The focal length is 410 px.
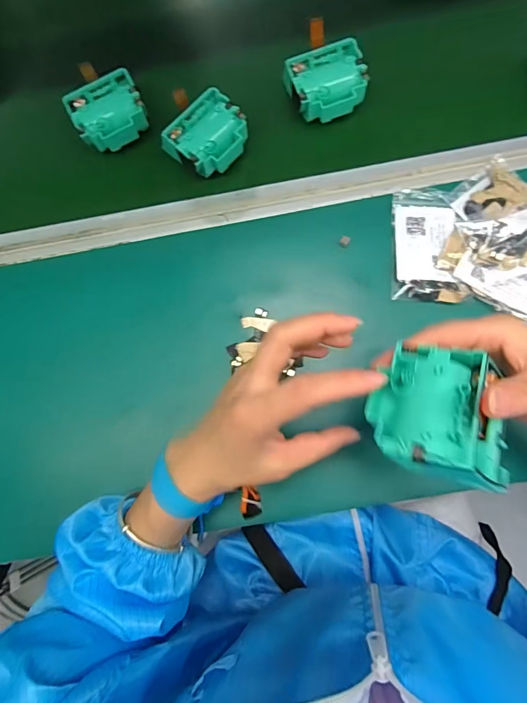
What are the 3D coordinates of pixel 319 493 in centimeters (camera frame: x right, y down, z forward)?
(5.6, 14.3, 41.6)

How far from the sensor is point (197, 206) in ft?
1.435

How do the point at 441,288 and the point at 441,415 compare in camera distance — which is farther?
the point at 441,288

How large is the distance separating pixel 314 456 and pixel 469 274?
24.7 cm

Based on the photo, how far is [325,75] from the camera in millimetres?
417

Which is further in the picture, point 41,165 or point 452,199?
point 41,165

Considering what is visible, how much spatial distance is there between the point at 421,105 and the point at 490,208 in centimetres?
17.4

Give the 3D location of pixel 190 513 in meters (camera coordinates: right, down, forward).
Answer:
(-0.056, 0.124, 0.316)

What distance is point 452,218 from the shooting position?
41.6cm

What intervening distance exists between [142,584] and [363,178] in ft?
1.380

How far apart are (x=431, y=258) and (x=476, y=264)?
0.135 ft

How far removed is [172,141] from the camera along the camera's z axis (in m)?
0.416

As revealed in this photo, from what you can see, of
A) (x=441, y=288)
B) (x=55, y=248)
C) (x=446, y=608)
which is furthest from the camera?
(x=55, y=248)

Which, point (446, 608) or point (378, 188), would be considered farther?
point (378, 188)

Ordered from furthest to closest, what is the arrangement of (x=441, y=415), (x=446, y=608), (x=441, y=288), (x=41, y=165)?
(x=41, y=165), (x=441, y=288), (x=446, y=608), (x=441, y=415)

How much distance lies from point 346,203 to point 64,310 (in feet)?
1.143

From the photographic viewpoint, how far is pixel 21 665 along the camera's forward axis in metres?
0.243

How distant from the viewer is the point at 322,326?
0.263 meters

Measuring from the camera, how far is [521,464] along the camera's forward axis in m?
0.376

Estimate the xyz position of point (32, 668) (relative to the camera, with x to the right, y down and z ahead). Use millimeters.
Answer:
(-137, 188, 245)

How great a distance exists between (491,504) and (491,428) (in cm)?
96.5

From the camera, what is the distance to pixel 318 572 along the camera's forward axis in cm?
46.5

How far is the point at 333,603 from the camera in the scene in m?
0.306
